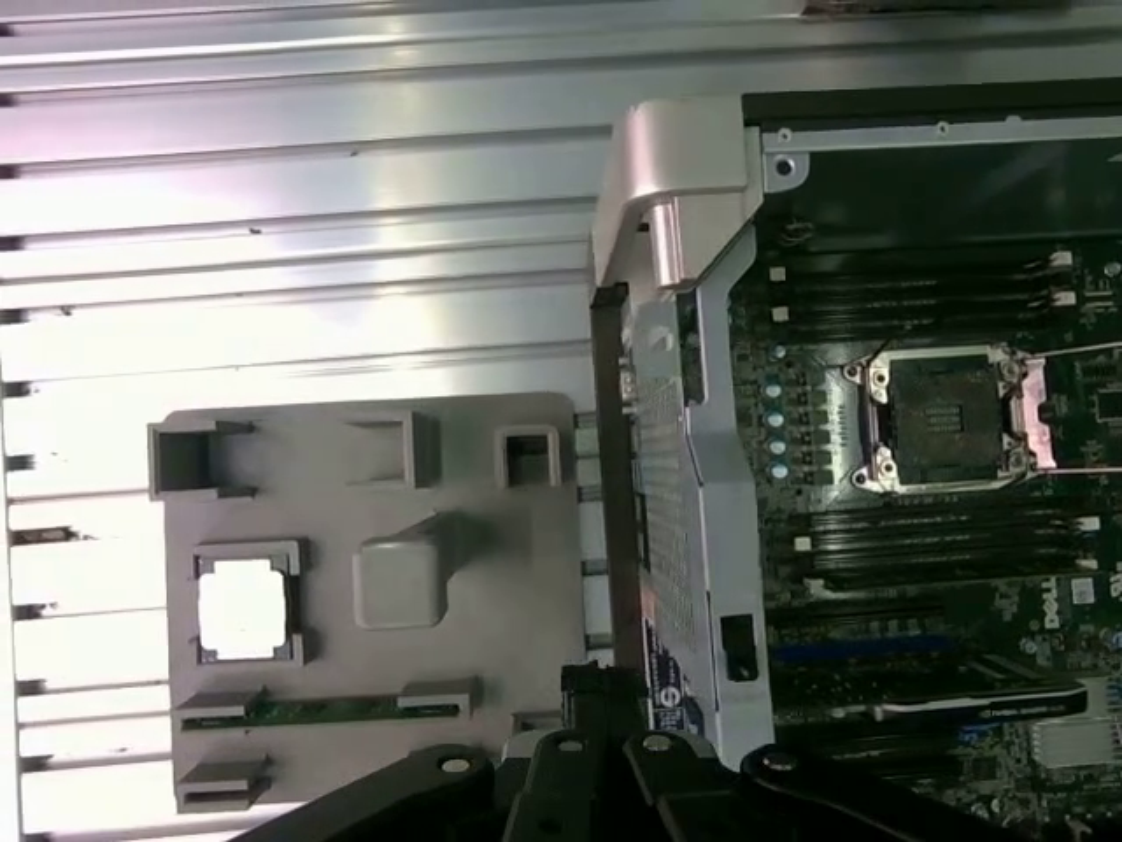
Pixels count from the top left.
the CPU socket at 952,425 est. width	9cm
